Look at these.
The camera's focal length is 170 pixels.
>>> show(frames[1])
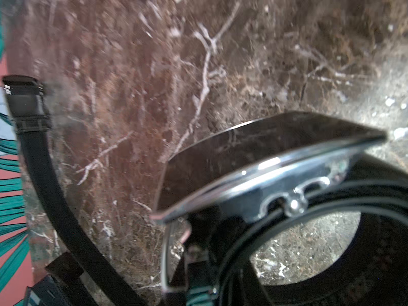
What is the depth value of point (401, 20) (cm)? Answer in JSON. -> {"estimate_cm": 12.5}
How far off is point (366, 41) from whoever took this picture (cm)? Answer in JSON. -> {"estimate_cm": 13.6}
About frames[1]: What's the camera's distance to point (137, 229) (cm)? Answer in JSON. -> {"estimate_cm": 30.7}
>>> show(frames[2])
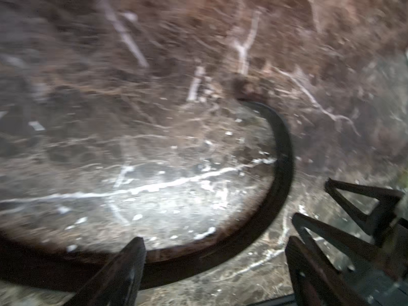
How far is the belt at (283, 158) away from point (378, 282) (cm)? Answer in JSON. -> {"estimate_cm": 15.4}
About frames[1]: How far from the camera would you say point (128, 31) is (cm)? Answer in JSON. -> {"estimate_cm": 22.0}
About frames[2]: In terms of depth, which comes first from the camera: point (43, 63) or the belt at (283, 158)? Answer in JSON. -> {"estimate": "point (43, 63)"}
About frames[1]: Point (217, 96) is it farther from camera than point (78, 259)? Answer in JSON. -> {"estimate": false}
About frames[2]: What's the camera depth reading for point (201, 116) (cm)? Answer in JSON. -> {"estimate_cm": 20.5}
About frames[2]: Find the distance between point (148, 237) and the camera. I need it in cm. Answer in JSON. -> {"estimate_cm": 21.9}
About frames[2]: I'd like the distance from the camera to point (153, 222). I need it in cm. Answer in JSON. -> {"estimate_cm": 21.7}
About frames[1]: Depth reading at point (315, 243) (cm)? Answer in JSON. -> {"estimate_cm": 19.5}
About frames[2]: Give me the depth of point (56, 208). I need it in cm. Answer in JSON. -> {"estimate_cm": 18.1}
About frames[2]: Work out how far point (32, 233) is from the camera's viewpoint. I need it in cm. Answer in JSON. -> {"estimate_cm": 18.0}
